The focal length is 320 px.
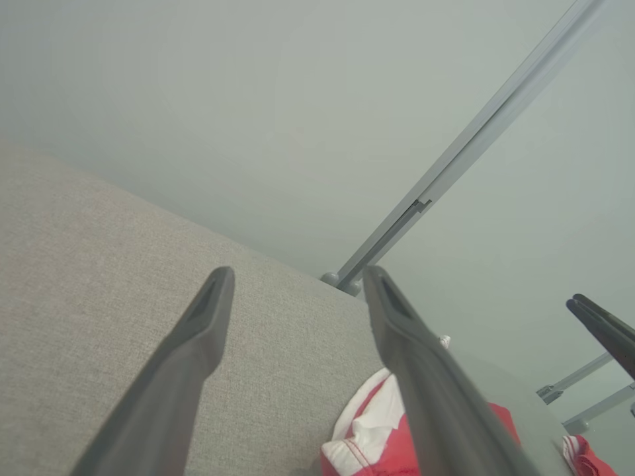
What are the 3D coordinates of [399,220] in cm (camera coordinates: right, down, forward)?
(18.2, -3.8, 72.7)

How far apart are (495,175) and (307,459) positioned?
0.675 m

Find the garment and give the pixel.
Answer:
(370, 430)

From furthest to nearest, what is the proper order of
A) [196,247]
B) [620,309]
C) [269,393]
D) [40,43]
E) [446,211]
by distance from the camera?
[620,309] > [446,211] > [40,43] > [196,247] > [269,393]

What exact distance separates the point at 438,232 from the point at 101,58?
71.1cm

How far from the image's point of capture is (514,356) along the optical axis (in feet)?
3.467

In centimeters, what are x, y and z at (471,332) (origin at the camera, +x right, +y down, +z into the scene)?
(45.8, 28.1, 96.2)

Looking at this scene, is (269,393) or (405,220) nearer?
(269,393)

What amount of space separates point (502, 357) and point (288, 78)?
105.9 centimetres

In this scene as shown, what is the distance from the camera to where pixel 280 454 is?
20.7 cm

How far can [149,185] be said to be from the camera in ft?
1.920

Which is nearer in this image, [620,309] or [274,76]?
[274,76]

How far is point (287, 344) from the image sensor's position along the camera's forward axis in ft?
0.962

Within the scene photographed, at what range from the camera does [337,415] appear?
26.1 cm

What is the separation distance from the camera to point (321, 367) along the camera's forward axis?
0.295 meters

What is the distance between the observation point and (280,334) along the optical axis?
0.980 feet

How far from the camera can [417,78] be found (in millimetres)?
567

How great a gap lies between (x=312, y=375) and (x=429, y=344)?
0.751 ft
